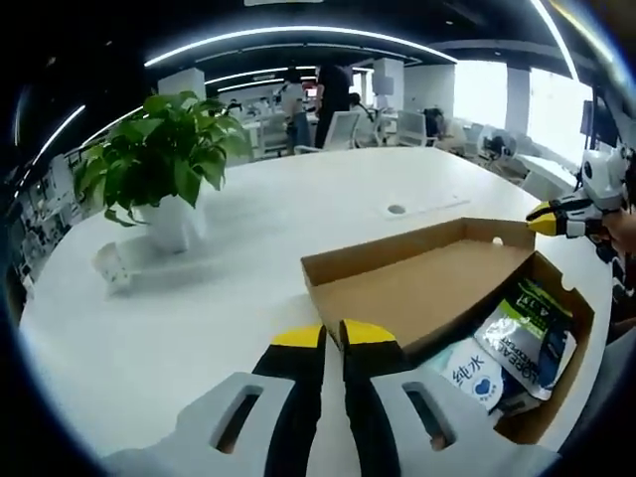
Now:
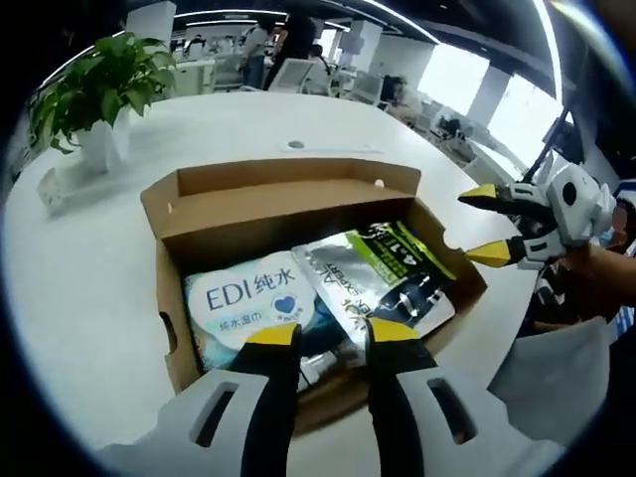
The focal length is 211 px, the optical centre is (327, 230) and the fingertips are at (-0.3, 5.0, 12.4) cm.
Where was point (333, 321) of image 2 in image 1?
[516, 384]
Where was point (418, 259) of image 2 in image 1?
[548, 308]
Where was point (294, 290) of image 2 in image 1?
[486, 372]
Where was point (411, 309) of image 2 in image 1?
[555, 353]
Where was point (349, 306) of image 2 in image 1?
[524, 368]
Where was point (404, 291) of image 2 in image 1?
[549, 341]
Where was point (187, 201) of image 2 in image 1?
[326, 291]
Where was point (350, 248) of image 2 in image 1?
[508, 319]
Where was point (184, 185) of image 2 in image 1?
[315, 274]
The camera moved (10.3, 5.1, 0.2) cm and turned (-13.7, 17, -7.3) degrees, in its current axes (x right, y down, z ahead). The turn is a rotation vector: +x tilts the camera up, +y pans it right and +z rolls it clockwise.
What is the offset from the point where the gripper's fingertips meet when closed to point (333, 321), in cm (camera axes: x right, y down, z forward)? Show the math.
Same point in image 1: (516, 384)
Lens distortion: too large to triangulate
Estimated depth ≈ 16.2 cm
Right of the camera ≈ 0.5 cm
Down from the camera ≈ 7.5 cm
Offset = (right, down, depth) - fingertips = (0.5, 7.5, 16.2) - (-0.3, 5.0, 12.4) = (0.8, 2.5, 3.8) cm
Between the fingers? no
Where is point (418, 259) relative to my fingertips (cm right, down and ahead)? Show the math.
Same point in image 1: (548, 308)
Lens distortion: too large to triangulate
Estimated depth ≈ 22.2 cm
Right of the camera ≈ 10.4 cm
Down from the camera ≈ 3.4 cm
Offset = (right, down, depth) - fingertips = (10.4, 3.4, 22.2) - (-0.3, 5.0, 12.4) = (10.7, -1.6, 9.8) cm
Between the fingers? no
